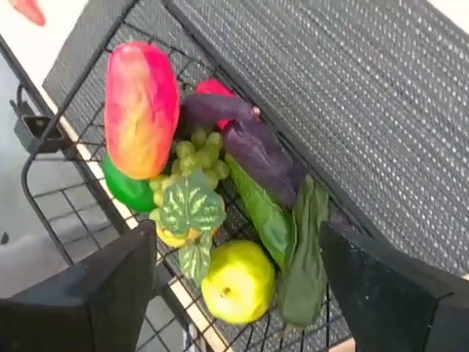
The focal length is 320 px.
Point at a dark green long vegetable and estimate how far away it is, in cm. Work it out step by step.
Pixel: (270, 219)
Endpoints: (248, 213), (274, 200)
Size in the image = sqrt((274 - 248)^2 + (213 - 200)^2) = 29 px
Physical size: about 2.8 cm
Depth = focal length * physical size / size in the image = 320 * 2.8 / 29 = 30.9 cm
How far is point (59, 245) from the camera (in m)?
0.289
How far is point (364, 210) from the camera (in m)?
0.283
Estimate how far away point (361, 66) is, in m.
0.272
